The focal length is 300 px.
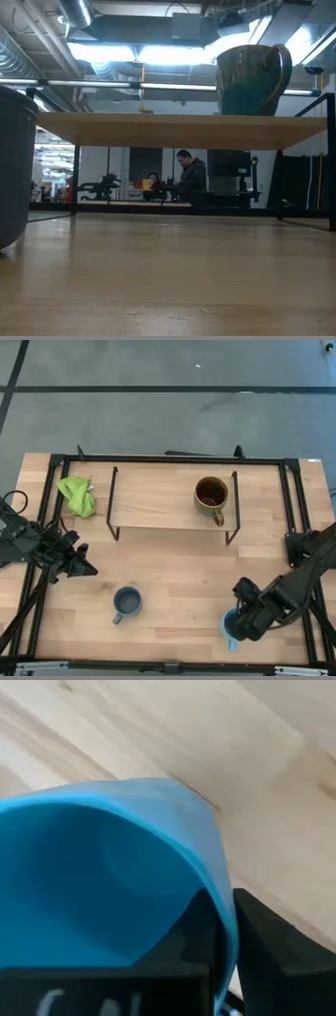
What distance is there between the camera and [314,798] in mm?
176

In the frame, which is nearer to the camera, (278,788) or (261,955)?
(261,955)

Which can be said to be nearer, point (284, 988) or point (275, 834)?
point (284, 988)

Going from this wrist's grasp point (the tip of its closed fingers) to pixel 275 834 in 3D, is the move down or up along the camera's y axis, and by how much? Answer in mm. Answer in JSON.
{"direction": "up", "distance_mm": 27}

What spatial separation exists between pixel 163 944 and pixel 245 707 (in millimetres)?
155

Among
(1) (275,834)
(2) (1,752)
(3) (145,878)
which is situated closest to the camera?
(3) (145,878)

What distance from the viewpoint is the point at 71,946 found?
0.135 m

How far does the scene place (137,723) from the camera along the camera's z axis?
19.3 cm

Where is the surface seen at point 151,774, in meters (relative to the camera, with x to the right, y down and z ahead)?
(-0.010, -0.048, 0.201)

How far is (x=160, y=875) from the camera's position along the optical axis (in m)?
0.163

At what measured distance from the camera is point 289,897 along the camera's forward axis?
0.201 m

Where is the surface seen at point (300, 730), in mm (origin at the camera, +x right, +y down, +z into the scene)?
(76, -68, 166)

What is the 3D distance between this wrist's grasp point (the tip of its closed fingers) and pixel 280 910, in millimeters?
117

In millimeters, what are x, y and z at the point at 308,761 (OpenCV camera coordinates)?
(83, -51, 170)

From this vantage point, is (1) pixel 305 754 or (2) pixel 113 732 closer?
(1) pixel 305 754

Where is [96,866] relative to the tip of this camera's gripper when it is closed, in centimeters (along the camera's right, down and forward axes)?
(-5.8, -0.9, 5.1)

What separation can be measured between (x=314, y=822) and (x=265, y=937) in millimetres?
137

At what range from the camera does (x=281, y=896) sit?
20.2 centimetres

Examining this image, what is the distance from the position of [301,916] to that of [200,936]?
16.4 centimetres

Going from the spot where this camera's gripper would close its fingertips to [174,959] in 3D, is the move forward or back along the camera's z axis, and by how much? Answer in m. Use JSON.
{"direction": "back", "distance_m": 0.049}

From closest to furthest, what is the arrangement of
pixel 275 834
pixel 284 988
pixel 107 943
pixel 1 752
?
pixel 284 988 → pixel 107 943 → pixel 275 834 → pixel 1 752

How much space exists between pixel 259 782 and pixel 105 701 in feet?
0.361

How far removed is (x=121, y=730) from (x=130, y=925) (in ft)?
0.402

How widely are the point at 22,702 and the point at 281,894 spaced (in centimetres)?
21.8

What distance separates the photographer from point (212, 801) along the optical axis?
0.195 m

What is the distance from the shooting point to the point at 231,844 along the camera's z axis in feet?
0.658

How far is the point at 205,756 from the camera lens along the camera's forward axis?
187 mm
